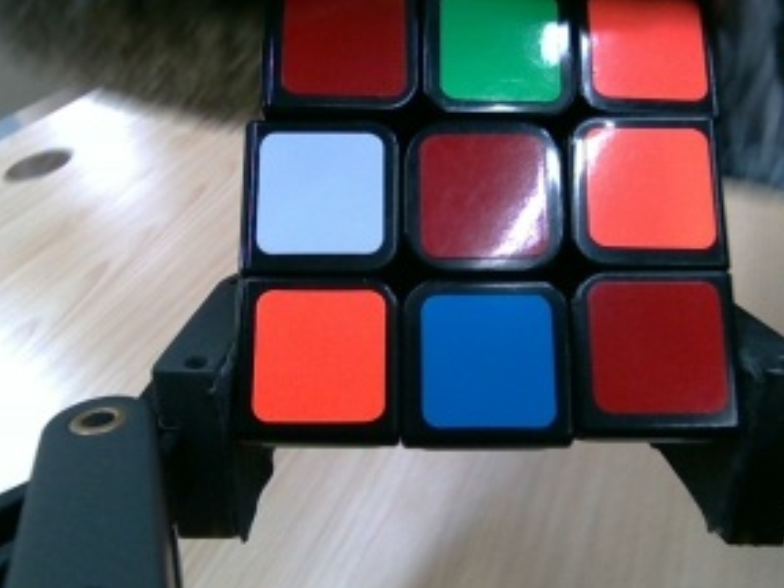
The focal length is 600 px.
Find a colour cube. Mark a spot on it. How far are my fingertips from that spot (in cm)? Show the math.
Where the fingertips would meet: pixel (448, 308), depth ~ 11.2 cm
Colour cube: pixel (487, 304), depth ~ 7.7 cm
Forward = object depth - fingertip depth = 7.7 - 11.2 = -3.5 cm
Right of the fingertips ~ 0.2 cm
Down from the fingertips ~ -0.1 cm
Distance = sqrt(forward**2 + right**2 + down**2) = sqrt((-3.5)**2 + 0.2**2 + (-0.1)**2) = 3.5 cm
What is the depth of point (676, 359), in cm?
7.6
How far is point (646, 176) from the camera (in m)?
0.080
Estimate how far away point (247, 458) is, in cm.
8.2
